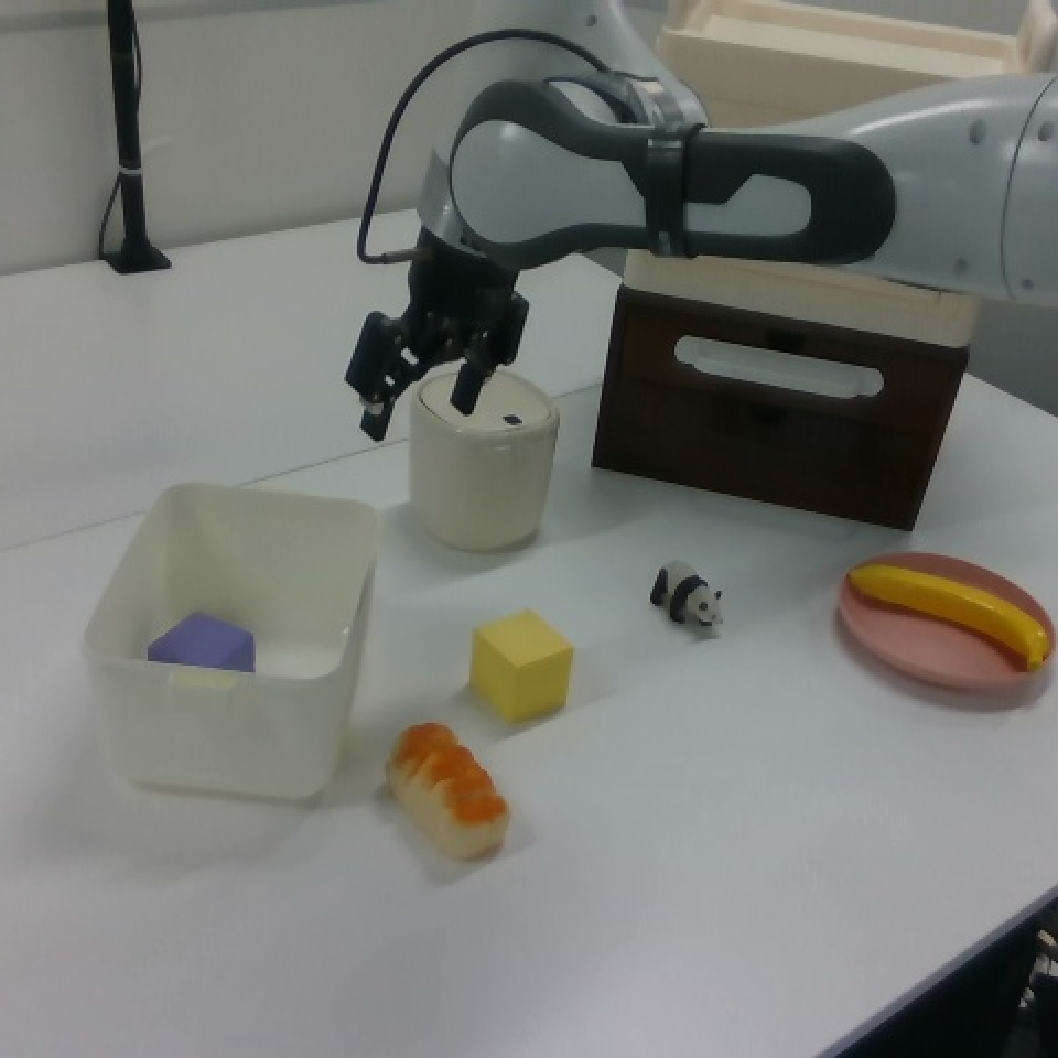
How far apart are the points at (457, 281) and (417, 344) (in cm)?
6.2
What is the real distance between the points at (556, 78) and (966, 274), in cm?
28.8
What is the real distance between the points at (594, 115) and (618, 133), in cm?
3.9
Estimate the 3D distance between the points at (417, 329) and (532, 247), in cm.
20.5
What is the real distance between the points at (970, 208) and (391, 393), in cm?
44.5
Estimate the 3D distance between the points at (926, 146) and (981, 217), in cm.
4.3
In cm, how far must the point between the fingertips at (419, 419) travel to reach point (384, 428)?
4.9
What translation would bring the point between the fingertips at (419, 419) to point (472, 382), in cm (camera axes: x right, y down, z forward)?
4.0, -3.0, 0.9
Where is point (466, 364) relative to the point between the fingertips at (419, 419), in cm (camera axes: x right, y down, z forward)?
3.5, -4.3, 0.9
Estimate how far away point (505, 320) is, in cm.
100.4
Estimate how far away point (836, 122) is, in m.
0.662
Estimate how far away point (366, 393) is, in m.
0.943
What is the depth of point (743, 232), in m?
0.677
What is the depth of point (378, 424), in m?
0.983
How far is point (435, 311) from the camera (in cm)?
92.7
